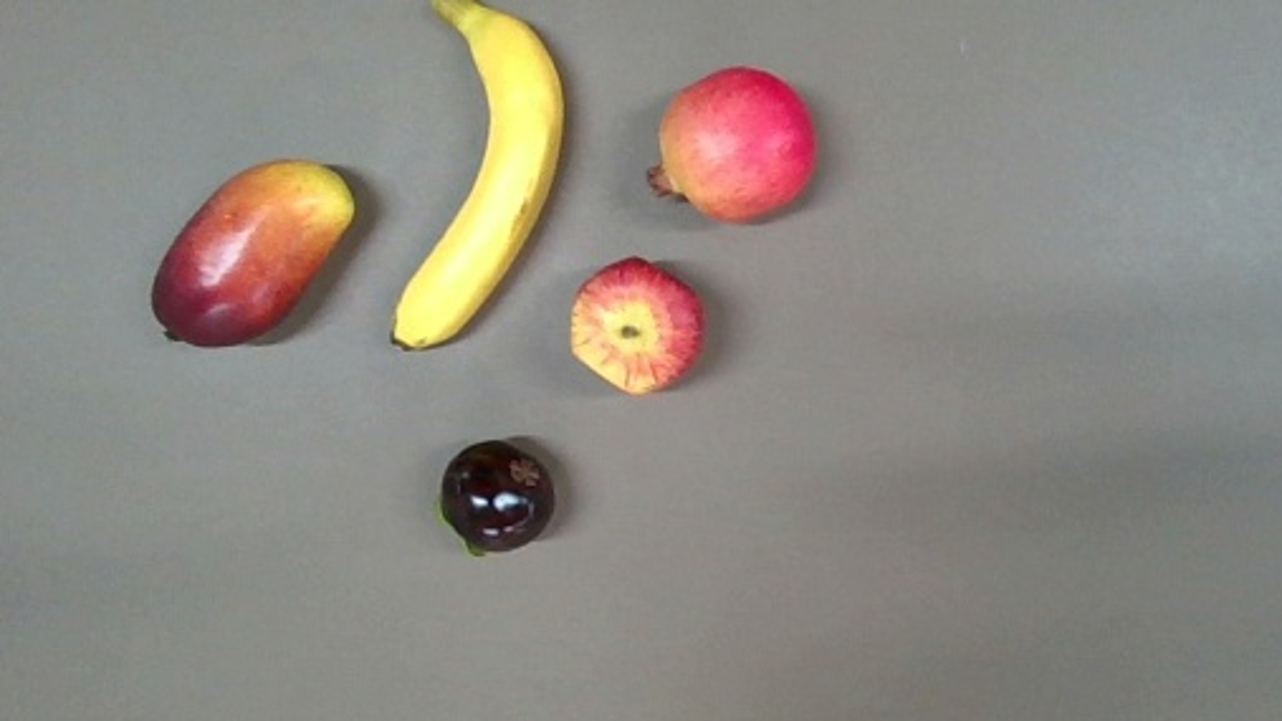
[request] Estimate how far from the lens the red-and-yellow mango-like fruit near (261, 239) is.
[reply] 50 cm
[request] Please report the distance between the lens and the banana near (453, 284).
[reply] 51 cm
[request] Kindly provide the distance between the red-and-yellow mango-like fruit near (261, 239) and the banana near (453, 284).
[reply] 10 cm
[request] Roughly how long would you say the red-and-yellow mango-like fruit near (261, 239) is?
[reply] 12 cm
